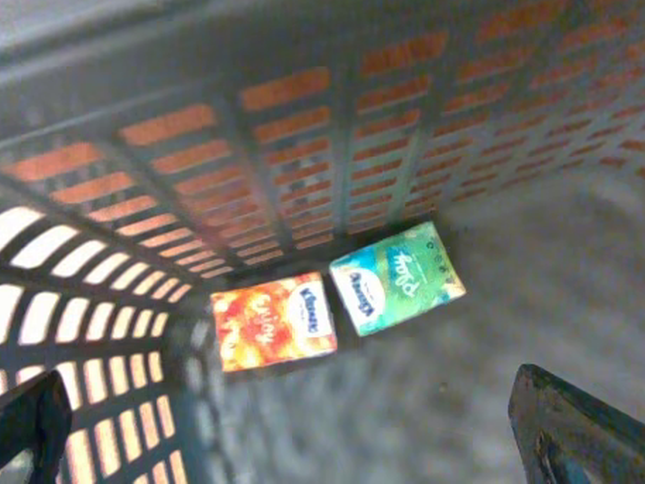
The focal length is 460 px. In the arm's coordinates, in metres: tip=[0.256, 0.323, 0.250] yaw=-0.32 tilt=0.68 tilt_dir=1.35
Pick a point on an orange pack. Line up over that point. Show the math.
Orange pack: pixel (274, 323)
Going straight down, the gripper lands at: (316, 354)
Offset right in the picture ≈ -0.026 m
Offset up in the picture ≈ 0.019 m
Picture right, in the arm's axes = (cos(yaw), sin(yaw)) = (cos(-0.32), sin(-0.32)) = (0.949, -0.315)
Picture up, in the arm's axes = (-sin(yaw), cos(yaw)) = (0.315, 0.949)
Move = offset right × picture right + offset up × picture up = -0.026 × (0.949, -0.315) + 0.019 × (0.315, 0.949) = (-0.019, 0.026) m
Goal = tip + move = (0.256, 0.323) + (-0.019, 0.026) = (0.237, 0.349) m
Distance to move = √((-0.019)² + 0.026²) = 0.032 m
Already lined up (within 0.02 m)? 0.032 ≥ 0.02, so no
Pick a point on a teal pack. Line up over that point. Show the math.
Teal pack: pixel (397, 280)
Going straight down, the gripper lands at: (316, 354)
Offset right in the picture ≈ 0.053 m
Offset up in the picture ≈ 0.047 m
Picture right, in the arm's axes = (cos(yaw), sin(yaw)) = (cos(-0.32), sin(-0.32)) = (0.949, -0.315)
Picture up, in the arm's axes = (-sin(yaw), cos(yaw)) = (0.315, 0.949)
Move = offset right × picture right + offset up × picture up = 0.053 × (0.949, -0.315) + 0.047 × (0.315, 0.949) = (0.065, 0.028) m
Goal = tip + move = (0.256, 0.323) + (0.065, 0.028) = (0.321, 0.351) m
Distance to move = √(0.065² + 0.028²) = 0.071 m
Already lined up (within 0.02 m)? 0.071 ≥ 0.02, so no
